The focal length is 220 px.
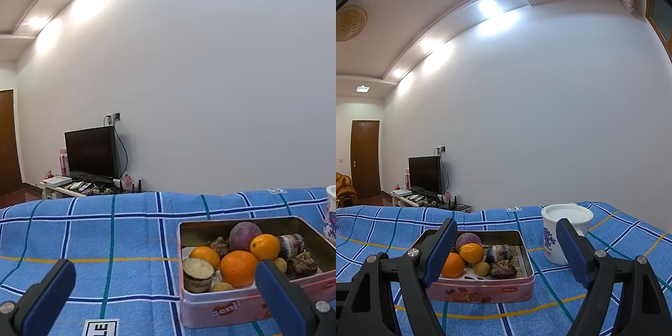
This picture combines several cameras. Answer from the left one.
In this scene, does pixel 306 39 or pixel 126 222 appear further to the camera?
pixel 306 39

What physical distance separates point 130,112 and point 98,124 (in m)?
0.453

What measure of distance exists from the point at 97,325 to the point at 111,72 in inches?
77.99

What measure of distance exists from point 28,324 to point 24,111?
4.177 metres

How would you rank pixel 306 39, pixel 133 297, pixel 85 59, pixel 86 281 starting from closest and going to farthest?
pixel 133 297 < pixel 86 281 < pixel 306 39 < pixel 85 59

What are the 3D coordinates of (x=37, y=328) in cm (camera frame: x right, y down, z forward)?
(-4.9, 5.7, 5.3)

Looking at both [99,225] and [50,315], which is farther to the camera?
[99,225]

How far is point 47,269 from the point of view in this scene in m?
0.255

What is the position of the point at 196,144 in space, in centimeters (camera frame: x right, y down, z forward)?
(18.9, -16.1, 145.0)

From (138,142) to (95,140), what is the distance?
1.370ft

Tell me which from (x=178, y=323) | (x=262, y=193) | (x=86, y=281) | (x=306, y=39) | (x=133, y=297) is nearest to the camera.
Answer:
(x=178, y=323)

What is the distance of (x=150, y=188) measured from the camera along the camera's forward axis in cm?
173.8

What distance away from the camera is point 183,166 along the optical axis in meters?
1.531

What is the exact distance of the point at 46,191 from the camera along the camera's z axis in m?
2.233

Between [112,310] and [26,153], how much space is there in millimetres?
4116

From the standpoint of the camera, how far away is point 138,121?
1.709 metres

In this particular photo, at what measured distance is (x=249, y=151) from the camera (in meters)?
1.246

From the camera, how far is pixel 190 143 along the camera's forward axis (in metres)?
1.475

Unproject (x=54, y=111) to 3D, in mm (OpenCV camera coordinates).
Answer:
(-1474, -784, 2506)

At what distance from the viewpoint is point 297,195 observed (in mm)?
368

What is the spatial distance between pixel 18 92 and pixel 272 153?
4401 mm

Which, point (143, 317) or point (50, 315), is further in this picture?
point (143, 317)

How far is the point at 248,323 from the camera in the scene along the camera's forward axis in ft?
0.535
